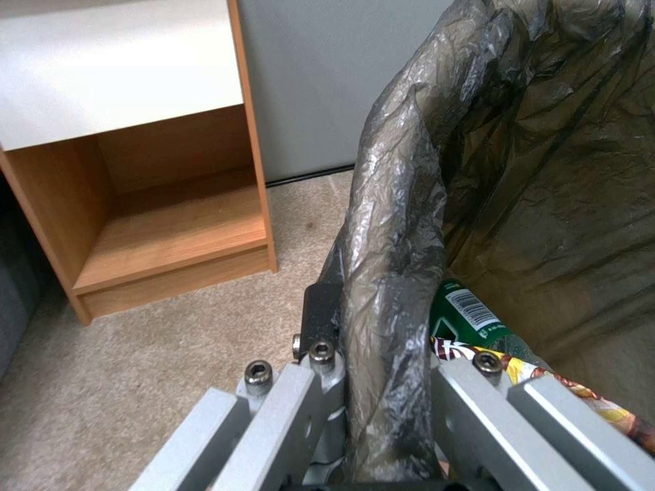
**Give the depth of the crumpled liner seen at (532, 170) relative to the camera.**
About 20.3 centimeters.

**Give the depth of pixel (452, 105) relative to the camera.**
About 12.0 centimeters.

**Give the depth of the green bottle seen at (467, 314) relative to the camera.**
About 17.4 centimeters.

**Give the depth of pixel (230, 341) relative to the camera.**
About 57.3 centimeters.

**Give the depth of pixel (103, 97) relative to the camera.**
About 47.0 centimeters.

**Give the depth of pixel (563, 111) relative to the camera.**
About 17.7 centimeters.

